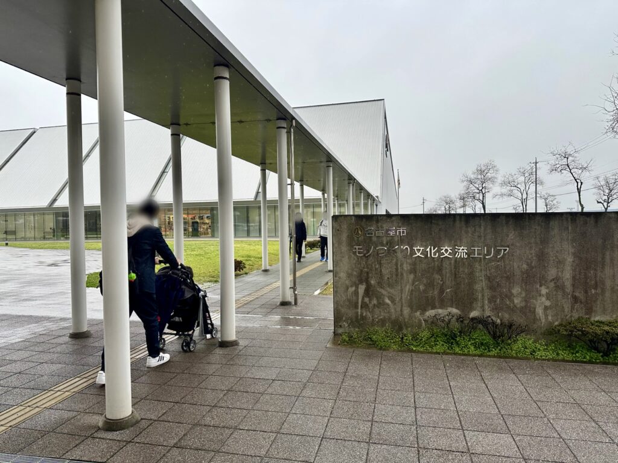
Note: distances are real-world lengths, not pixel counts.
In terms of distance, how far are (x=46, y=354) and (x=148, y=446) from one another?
3222 mm

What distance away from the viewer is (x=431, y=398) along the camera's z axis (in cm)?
400

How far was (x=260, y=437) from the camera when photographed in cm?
328

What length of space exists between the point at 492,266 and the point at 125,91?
19.2ft

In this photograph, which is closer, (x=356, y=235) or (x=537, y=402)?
(x=537, y=402)

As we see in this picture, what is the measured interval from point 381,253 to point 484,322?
160cm

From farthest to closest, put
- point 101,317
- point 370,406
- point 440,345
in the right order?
1. point 101,317
2. point 440,345
3. point 370,406

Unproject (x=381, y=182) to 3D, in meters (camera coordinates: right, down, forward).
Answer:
(8.21, -5.53, 48.94)

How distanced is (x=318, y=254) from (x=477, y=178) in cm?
4389

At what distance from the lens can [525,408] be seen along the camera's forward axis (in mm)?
3756

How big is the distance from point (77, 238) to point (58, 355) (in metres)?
1.58

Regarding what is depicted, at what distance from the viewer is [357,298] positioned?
6.04m

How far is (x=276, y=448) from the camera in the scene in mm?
3119

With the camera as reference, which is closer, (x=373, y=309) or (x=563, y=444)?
(x=563, y=444)

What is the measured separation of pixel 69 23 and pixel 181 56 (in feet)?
4.11

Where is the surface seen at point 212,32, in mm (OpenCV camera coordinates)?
(-1041, -2144, 4621)

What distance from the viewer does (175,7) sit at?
4066 millimetres

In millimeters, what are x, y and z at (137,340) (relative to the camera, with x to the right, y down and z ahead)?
(-2467, 1571, 6199)

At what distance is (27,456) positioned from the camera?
9.98 ft

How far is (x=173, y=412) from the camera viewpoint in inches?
147

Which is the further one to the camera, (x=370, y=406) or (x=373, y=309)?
(x=373, y=309)

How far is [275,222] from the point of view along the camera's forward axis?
41688 millimetres

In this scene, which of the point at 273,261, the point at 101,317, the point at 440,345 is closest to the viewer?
the point at 440,345
